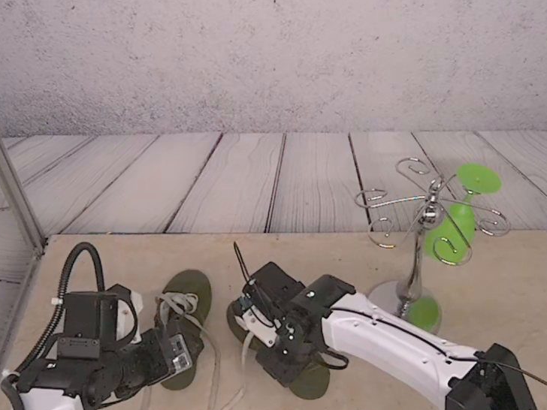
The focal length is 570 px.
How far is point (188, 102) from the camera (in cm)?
103.7
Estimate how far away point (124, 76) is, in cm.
99.2
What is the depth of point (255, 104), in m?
1.037
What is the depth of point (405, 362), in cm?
60.4
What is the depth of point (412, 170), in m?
0.946
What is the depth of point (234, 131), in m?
1.078
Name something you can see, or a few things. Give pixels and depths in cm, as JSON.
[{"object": "chrome metal stand", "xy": [422, 203], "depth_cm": 88.3}]
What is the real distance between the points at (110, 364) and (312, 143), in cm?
62.0
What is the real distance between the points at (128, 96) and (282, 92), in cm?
27.9
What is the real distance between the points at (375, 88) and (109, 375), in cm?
69.2
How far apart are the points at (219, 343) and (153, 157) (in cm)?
39.1
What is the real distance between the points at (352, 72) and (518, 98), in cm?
30.8
